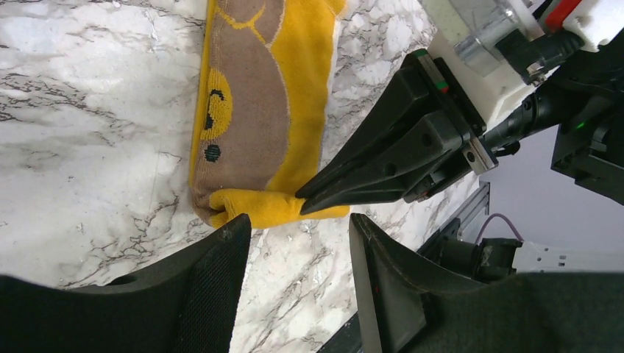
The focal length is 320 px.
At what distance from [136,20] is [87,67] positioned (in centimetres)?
3.9

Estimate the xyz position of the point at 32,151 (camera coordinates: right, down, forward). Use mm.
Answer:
(-140, -15, 157)

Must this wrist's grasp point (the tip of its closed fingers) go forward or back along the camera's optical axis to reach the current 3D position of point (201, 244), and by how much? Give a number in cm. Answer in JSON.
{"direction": "back", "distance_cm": 4.7}

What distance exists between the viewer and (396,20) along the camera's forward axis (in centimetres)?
39.7

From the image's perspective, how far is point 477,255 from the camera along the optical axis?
21.59 inches

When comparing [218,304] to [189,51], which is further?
[189,51]

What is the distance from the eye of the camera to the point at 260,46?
0.773 feet

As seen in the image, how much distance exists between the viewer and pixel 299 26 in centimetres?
25.9

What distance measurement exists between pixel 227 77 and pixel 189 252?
15.5cm

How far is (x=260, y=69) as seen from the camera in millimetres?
238

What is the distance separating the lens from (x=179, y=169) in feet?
0.701

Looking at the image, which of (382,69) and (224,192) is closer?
(224,192)

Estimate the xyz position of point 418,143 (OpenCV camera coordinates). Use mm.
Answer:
(57, -20, 175)

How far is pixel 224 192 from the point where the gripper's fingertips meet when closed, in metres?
0.075

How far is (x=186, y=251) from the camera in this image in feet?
0.318

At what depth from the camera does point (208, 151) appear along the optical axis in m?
0.212

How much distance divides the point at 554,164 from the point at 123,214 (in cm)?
29.1

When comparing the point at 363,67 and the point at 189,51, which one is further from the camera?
the point at 363,67

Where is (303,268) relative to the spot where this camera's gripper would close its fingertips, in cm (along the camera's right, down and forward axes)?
(-0.4, 7.0, 17.3)

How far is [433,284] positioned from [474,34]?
0.102 m

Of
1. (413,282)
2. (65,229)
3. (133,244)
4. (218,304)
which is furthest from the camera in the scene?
(133,244)

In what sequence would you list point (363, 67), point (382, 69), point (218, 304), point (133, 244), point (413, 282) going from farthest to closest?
point (382, 69) > point (363, 67) > point (133, 244) > point (218, 304) > point (413, 282)

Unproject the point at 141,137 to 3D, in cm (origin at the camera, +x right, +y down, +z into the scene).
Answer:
(-10.6, -2.7, 19.3)

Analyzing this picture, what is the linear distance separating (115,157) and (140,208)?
0.114 feet

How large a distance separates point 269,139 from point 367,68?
175mm

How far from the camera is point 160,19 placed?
0.633ft

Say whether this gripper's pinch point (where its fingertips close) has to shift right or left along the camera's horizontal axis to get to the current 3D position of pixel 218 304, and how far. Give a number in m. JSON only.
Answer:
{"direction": "left", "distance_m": 0.022}
